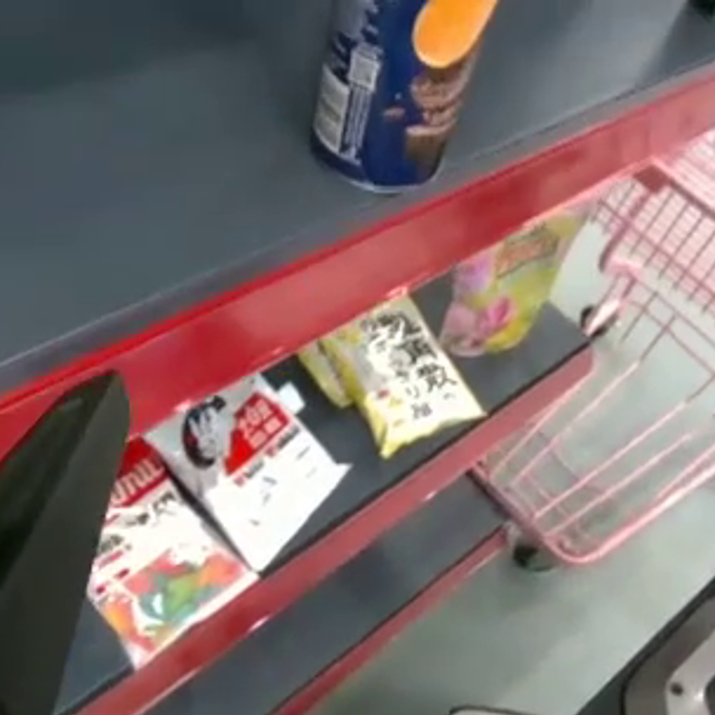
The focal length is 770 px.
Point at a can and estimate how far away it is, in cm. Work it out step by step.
Location: (403, 45)
Endpoints: (324, 58), (460, 104)
Apparent size = sqrt((460 - 324)**2 + (104 - 58)**2) = 144 px
Actual size ~ 6.3 cm
Distance = focal length * actual size / apparent size = 770 * 6.3 / 144 = 33.7 cm
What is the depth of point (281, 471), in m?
0.713
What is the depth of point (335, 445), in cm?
76.9
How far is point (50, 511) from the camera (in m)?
0.097
